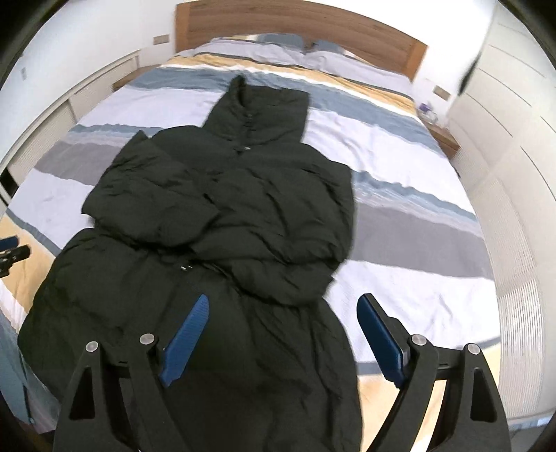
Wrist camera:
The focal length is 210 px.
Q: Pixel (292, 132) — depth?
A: Estimated at 0.483 m.
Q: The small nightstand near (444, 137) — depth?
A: Estimated at 1.119 m.
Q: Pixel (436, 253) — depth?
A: Estimated at 0.419 m.
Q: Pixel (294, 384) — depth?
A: Estimated at 0.229 m.
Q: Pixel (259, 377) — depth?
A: Estimated at 0.222 m.
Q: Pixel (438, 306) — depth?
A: Estimated at 0.349 m.
